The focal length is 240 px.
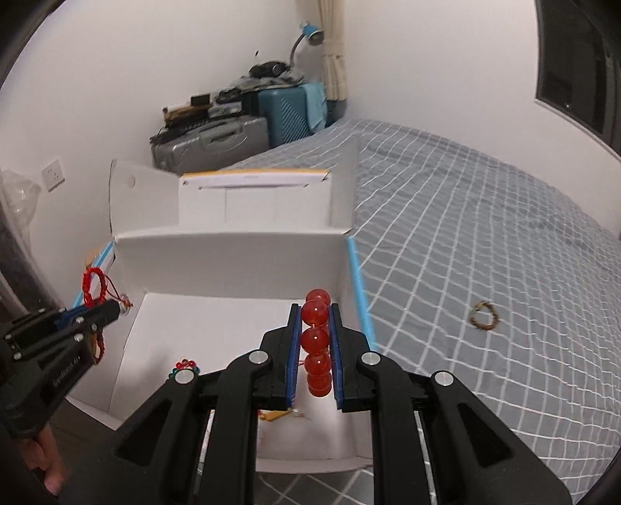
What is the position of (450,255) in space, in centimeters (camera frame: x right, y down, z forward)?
(27.4, 0.4, 44.0)

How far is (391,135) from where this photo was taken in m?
0.963

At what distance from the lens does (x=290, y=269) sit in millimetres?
306

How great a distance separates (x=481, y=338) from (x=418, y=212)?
369 millimetres

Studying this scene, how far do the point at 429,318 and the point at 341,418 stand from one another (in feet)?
0.632

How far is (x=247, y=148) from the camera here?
858mm

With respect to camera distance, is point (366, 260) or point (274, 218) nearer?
point (366, 260)

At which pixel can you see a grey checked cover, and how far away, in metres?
(484, 232), 0.522 metres

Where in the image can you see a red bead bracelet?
(316, 338)

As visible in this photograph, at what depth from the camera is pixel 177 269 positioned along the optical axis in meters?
0.300

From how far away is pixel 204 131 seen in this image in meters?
0.713

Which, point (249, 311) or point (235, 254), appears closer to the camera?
point (235, 254)

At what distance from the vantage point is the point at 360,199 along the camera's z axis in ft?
1.983

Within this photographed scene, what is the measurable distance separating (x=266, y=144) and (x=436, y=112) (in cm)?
81.1

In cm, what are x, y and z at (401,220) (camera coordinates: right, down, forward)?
(19.5, -7.6, 53.2)

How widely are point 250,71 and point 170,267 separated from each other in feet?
3.436

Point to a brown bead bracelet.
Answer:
[483, 317]

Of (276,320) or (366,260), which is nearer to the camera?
(276,320)

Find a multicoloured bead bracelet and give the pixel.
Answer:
(185, 365)

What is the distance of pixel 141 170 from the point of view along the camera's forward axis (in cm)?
31.7

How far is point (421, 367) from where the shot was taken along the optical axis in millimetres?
266
